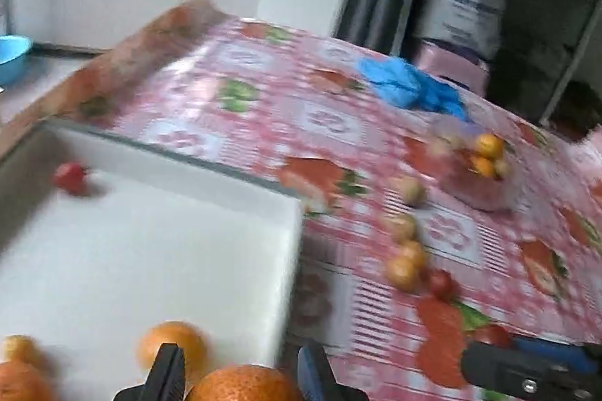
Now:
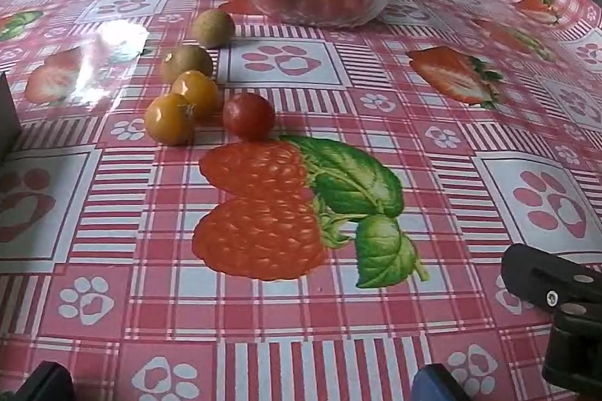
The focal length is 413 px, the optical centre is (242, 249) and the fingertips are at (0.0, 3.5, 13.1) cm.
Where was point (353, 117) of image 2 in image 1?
[485, 293]
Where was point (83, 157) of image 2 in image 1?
[344, 278]
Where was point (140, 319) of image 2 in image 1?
[392, 396]
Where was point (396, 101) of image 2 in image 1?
[507, 285]
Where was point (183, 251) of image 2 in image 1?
[410, 362]
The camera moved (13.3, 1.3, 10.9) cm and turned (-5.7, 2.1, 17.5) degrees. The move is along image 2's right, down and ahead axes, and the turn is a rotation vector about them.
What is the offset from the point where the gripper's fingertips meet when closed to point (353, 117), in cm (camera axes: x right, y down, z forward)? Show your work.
Same point in image 1: (485, 293)
Lens distortion: too large to triangulate
Depth ≈ 19.6 cm
Right of the camera ≈ 5.6 cm
Down from the camera ≈ -6.7 cm
From the fingertips = (right, down, depth) − fingertips = (5.6, -6.7, 19.6) − (0.0, 3.5, 13.1) = (5.6, -10.2, 6.5) cm
Would the fingertips close on that exact spot? no
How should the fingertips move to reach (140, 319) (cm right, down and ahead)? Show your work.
Same point in image 1: (392, 396)
Lens distortion: too large to triangulate
Depth ≈ 12.7 cm
Right of the camera = (x − centre x) × depth ÷ focal length = (140 − 242) × 12.7 ÷ 413 = -3.1 cm
Down from the camera = (y − centre y) × depth ÷ focal length = (319 − 249) × 12.7 ÷ 413 = 2.2 cm
From the fingertips = (right, down, depth) − fingertips = (-3.1, 2.2, 12.7) − (0.0, 3.5, 13.1) = (-3.1, -1.3, -0.4) cm
Would the fingertips close on that exact spot? maybe
